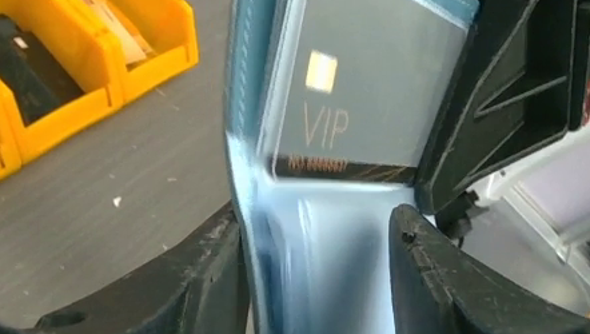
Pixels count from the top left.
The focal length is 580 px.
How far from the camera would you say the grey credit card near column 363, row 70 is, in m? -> 0.155 meters
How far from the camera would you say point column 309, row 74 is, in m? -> 0.141 meters
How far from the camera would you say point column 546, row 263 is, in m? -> 0.884 meters
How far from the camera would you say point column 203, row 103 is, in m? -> 0.684 meters
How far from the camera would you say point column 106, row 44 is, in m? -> 0.548 meters
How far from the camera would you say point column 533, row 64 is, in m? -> 0.211 meters
